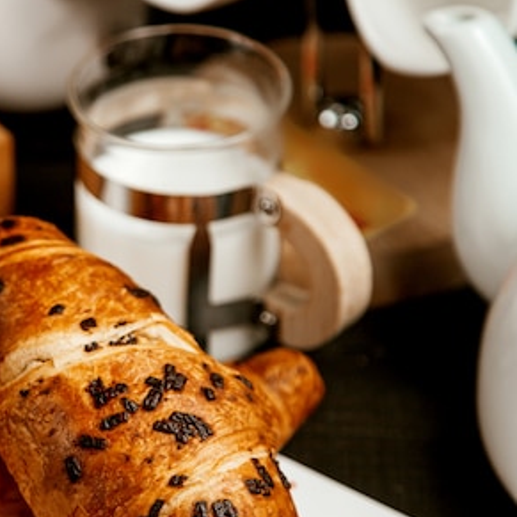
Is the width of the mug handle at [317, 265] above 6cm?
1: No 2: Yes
1
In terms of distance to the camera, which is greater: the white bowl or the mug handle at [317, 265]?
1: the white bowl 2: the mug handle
1
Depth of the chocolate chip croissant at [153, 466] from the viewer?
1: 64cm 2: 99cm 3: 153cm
1
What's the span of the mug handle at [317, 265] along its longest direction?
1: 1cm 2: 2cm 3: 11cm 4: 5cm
4
